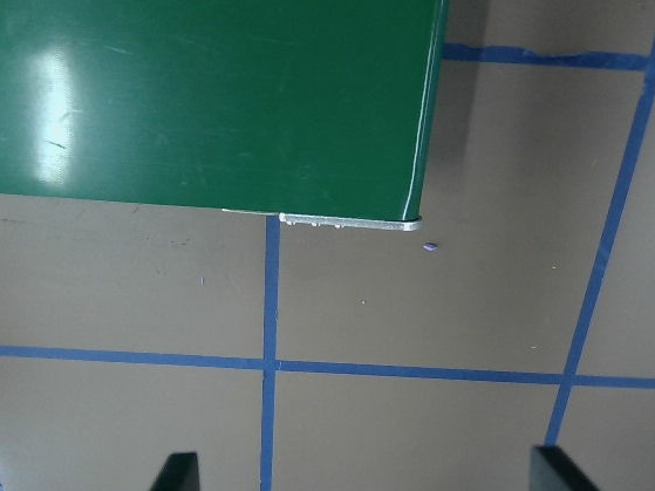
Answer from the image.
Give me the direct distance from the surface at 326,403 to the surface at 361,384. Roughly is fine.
34 mm
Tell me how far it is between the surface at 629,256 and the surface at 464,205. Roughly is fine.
128 mm
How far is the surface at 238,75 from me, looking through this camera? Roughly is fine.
281 mm
